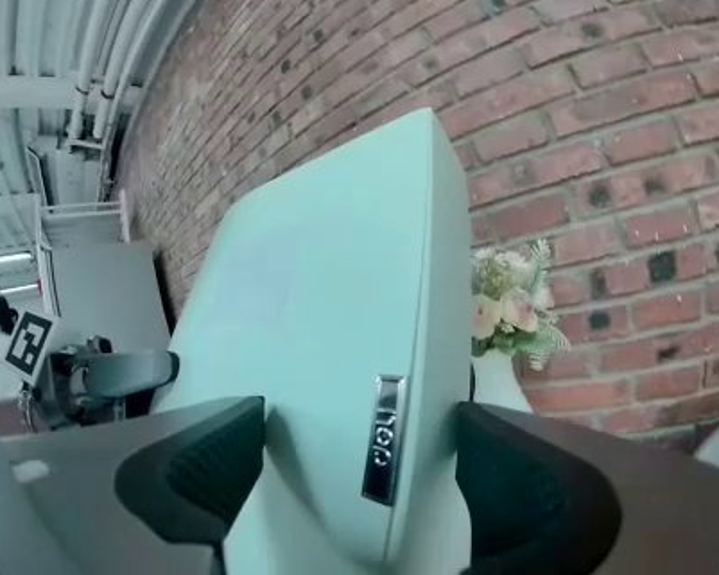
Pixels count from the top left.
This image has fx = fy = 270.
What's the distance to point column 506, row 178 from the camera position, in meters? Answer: ~0.351 m
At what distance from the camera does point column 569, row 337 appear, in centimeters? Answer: ~34.2 cm
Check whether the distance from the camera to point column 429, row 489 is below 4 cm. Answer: no
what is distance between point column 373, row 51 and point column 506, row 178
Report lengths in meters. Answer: ~0.353 m
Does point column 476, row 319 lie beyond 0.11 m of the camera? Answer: yes
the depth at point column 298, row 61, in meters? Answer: ~0.513 m
